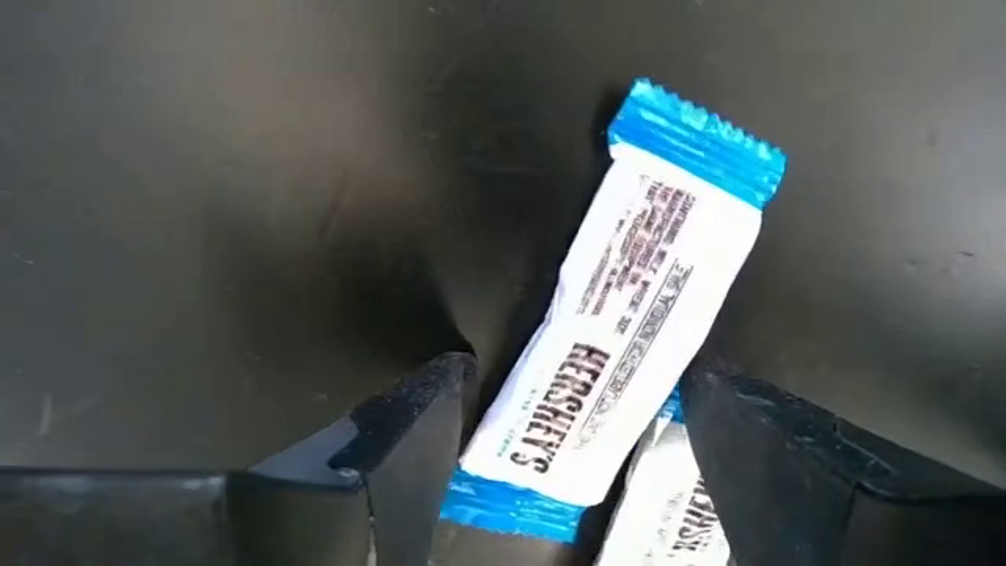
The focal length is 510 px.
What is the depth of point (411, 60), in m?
0.083
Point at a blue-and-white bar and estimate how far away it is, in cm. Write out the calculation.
Location: (632, 321)
Endpoints: (525, 534), (713, 113)
Apparent span = sqrt((713 - 525)^2 + (534 - 113)^2) = 461 px
Physical span ≈ 8.9 cm
Distance from the camera = focal length * physical span / apparent span = 510 * 8.9 / 461 = 9.8 cm
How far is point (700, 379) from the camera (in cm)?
9.1
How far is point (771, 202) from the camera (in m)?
0.098
